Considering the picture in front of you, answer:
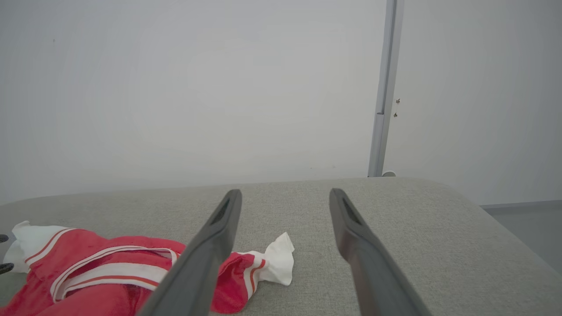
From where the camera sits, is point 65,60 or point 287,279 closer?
point 287,279

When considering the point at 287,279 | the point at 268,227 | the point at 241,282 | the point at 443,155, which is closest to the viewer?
the point at 241,282

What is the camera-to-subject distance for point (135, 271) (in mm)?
222

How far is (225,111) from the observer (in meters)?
0.569

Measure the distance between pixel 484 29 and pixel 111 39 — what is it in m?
0.936

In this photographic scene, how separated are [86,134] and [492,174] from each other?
4.126ft

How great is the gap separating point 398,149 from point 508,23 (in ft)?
1.406

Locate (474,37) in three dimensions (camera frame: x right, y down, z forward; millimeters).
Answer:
(516, -318, 560)

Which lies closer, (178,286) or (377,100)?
(178,286)

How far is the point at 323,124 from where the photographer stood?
0.593m

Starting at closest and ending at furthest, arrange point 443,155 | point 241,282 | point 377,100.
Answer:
point 241,282, point 377,100, point 443,155

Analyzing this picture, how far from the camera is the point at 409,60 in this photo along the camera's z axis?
0.578 metres

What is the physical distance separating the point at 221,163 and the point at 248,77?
0.247 m

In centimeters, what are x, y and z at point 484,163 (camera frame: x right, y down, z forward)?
(67.5, 2.1, 70.4)

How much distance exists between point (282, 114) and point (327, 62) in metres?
0.168

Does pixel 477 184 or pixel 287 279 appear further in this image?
pixel 477 184

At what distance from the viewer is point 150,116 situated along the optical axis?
56.5 centimetres

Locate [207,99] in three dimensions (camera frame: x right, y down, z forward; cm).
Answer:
(-18.5, -14.6, 55.7)

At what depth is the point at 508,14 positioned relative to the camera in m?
0.538

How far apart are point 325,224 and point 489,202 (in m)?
0.818

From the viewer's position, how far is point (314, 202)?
388 millimetres

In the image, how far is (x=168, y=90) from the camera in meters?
0.544

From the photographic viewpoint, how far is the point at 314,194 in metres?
0.416
